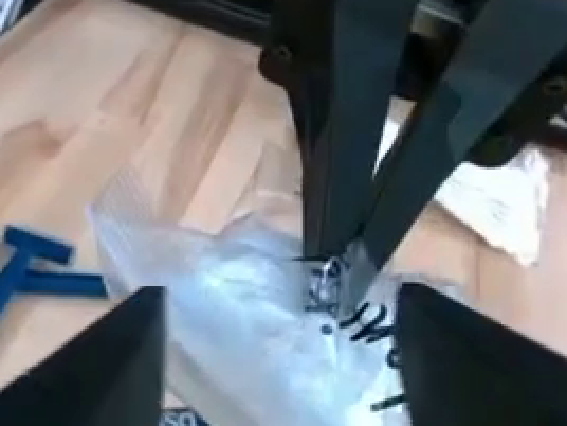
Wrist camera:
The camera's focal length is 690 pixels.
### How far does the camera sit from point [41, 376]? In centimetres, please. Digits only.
7.2

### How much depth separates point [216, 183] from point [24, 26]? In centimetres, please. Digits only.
7.0

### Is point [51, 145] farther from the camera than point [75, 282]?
yep

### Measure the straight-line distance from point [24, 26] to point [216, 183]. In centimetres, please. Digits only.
21.2

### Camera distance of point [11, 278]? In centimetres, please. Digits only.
33.4

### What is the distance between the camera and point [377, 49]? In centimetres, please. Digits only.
14.6

